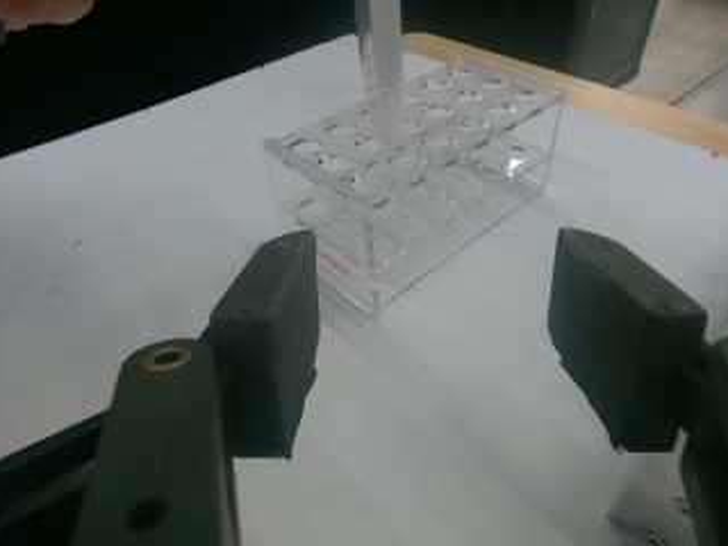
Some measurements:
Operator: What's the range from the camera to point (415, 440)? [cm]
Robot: Its depth is about 20.8cm.
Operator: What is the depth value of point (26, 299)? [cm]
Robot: I'd say 29.2cm.
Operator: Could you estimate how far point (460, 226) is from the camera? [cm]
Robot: Around 29.7cm.
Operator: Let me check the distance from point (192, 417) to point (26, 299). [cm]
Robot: approx 28.6cm
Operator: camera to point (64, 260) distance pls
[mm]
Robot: 315mm.
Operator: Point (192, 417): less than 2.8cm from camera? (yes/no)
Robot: no
